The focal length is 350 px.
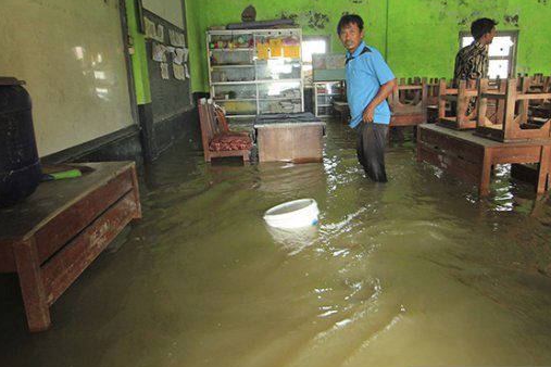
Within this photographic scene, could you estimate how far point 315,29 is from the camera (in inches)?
351

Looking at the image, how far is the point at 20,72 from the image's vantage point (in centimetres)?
252

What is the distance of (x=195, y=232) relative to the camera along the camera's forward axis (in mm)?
2724

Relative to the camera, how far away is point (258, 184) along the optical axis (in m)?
3.86

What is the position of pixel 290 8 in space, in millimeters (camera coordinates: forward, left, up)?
(8729, -396, 4541)

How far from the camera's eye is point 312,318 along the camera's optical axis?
1.73 meters

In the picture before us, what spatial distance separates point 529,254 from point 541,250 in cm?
12

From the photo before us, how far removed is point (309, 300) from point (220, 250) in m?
0.80

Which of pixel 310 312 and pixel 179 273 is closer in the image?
pixel 310 312

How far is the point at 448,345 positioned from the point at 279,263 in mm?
1005

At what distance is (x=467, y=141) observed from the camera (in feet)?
10.7

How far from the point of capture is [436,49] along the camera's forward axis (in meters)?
9.12

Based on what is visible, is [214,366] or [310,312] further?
[310,312]

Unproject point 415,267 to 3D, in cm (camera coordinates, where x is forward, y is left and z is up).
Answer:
(209, -82, -48)

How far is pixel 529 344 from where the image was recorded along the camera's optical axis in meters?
1.50

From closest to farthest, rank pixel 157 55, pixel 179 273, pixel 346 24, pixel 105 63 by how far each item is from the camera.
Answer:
pixel 179 273 < pixel 346 24 < pixel 105 63 < pixel 157 55

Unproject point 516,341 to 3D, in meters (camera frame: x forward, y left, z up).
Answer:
(1.52, -1.02, -0.66)

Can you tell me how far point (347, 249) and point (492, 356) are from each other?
3.33ft

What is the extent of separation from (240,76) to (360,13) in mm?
3572

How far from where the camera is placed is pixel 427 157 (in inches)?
167

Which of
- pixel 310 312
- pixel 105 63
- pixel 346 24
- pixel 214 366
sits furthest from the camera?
pixel 105 63

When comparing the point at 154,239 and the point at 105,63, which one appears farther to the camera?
the point at 105,63

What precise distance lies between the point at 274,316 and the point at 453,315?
0.84m
